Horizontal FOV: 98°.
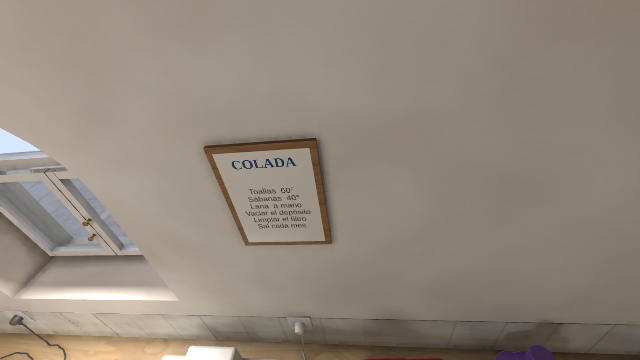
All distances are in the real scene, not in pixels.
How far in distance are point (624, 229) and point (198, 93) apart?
0.929 m

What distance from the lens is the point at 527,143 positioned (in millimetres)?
505

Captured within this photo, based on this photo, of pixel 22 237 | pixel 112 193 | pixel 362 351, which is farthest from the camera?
pixel 22 237

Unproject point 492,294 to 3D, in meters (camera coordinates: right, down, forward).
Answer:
(0.493, 0.327, 0.796)

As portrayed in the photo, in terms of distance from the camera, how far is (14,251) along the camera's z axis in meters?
1.084

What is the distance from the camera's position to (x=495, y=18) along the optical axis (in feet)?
1.291

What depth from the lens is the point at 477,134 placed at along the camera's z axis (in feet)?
1.649

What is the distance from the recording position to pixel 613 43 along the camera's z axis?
15.75 inches

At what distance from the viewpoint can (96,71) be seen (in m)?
0.490

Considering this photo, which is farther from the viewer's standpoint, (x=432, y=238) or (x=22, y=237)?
(x=22, y=237)

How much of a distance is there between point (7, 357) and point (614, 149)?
215.9 cm

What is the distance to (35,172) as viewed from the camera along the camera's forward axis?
89.4cm

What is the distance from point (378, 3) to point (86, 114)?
574 mm

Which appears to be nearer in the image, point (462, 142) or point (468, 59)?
point (468, 59)

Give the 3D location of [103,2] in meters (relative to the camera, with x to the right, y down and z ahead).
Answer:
(-0.329, -0.269, 0.423)

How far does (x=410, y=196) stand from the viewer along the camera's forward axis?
60.3cm

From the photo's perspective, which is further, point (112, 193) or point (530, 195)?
point (112, 193)

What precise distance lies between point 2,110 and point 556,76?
39.71 inches

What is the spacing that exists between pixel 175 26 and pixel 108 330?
4.364 ft

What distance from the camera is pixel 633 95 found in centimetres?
44.0

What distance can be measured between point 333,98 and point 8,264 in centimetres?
142.3

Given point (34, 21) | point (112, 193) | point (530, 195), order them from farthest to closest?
point (112, 193)
point (530, 195)
point (34, 21)

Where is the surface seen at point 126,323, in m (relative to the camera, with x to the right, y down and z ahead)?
(-0.778, 0.577, 1.120)
